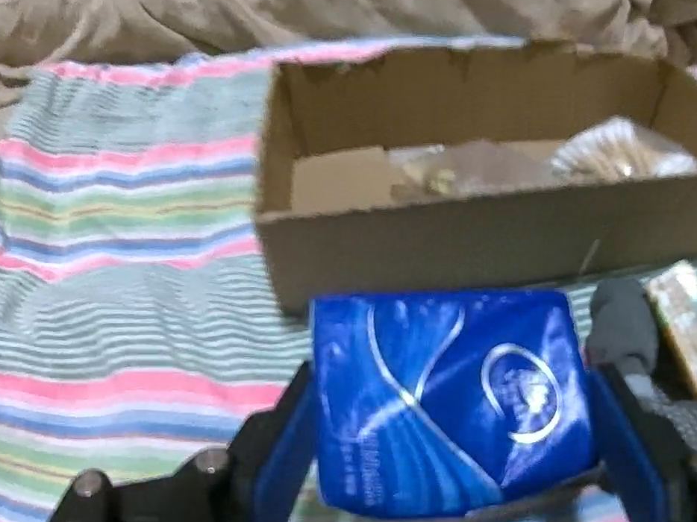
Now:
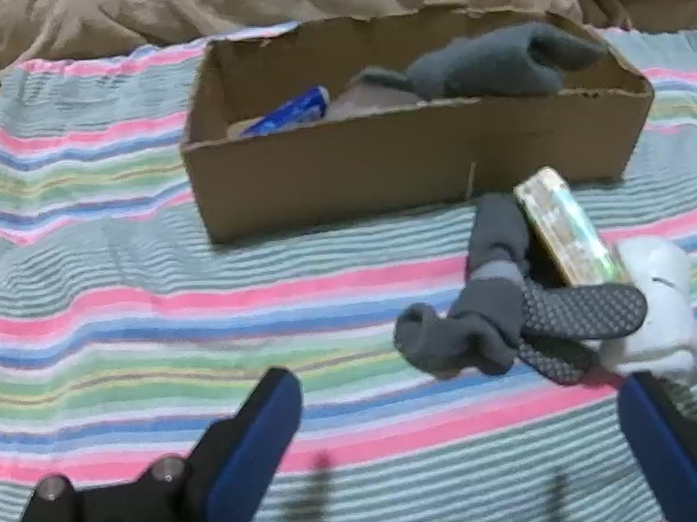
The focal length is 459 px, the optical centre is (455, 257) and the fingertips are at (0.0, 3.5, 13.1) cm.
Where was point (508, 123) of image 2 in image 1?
[637, 203]
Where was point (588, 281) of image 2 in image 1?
out of view
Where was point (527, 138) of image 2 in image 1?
[653, 217]
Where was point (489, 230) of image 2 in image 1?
[623, 338]
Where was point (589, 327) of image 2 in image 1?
out of view
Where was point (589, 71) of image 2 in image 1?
out of view
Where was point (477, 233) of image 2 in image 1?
[606, 335]
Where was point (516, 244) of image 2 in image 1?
[649, 353]
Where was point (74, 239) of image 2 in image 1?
[112, 291]
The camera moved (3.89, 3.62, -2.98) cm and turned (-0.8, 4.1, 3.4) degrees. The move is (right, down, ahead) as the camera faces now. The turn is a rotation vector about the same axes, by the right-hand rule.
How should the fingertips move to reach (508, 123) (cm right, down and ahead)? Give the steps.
Same point in image 1: (637, 203)
Lens distortion: too large to triangulate
Estimated depth ≈ 21.8 cm
Right of the camera ≈ 2.6 cm
Down from the camera ≈ -6.6 cm
Offset = (right, down, depth) - fingertips = (2.6, -6.6, 21.8) - (0.0, 3.5, 13.1) = (2.6, -10.1, 8.7) cm
Between the fingers? no
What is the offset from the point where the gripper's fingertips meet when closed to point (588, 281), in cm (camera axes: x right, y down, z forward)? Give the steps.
Same point in image 1: out of view, so can't triangulate
Estimated depth ≈ 19.1 cm
Right of the camera ≈ 5.7 cm
Down from the camera ≈ 1.0 cm
Offset = (right, down, depth) - fingertips = (5.7, 1.0, 19.1) - (0.0, 3.5, 13.1) = (5.7, -2.5, 6.0) cm
Between the fingers? no
